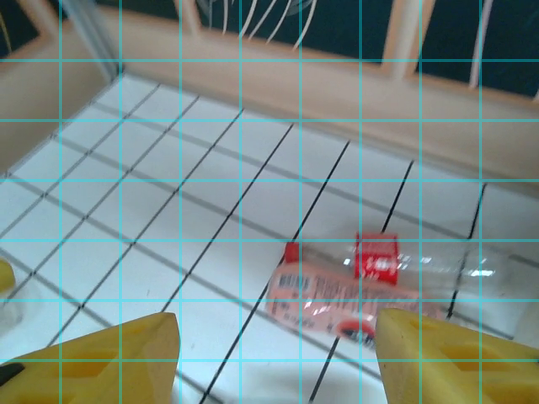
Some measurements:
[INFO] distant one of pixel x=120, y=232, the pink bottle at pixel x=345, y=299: pixel x=120, y=232
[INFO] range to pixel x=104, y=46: 70 cm
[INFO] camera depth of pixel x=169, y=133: 58 cm
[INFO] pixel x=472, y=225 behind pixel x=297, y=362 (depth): 7 cm
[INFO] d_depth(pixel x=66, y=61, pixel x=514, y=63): 30 cm
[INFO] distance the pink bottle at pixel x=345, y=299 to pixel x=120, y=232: 33 cm
